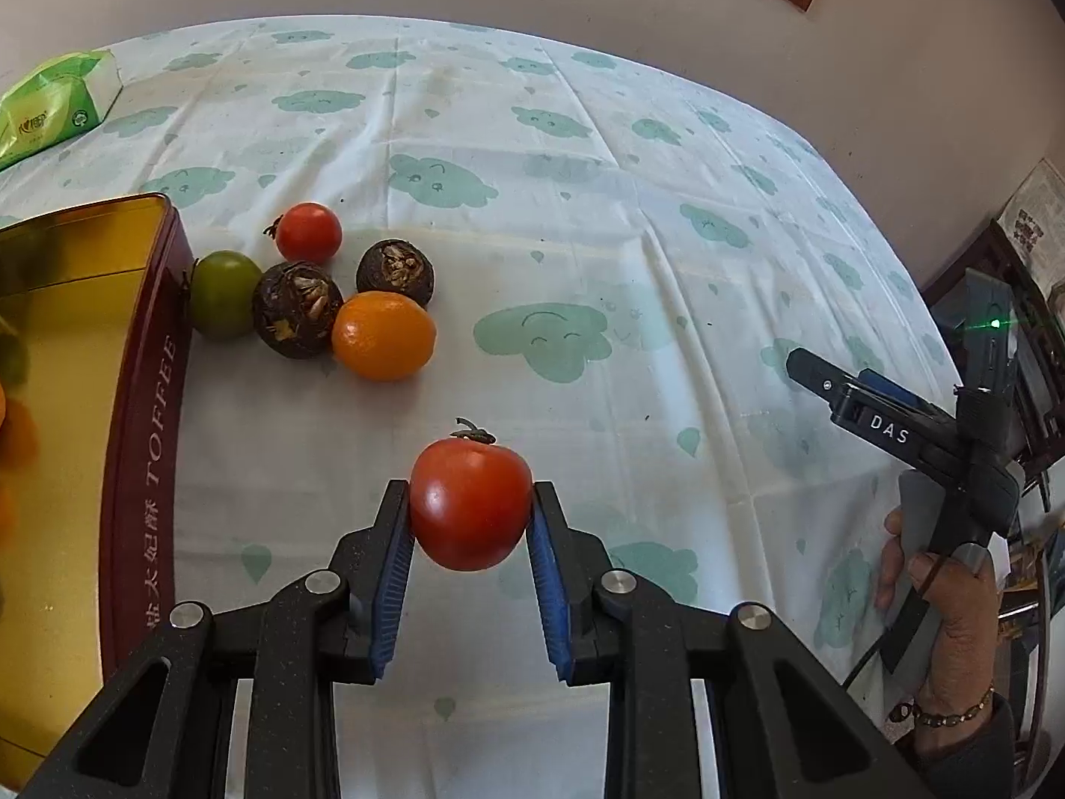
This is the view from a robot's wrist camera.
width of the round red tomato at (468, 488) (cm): 3
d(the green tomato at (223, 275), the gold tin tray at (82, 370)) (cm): 9
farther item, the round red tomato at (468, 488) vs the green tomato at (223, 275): green tomato
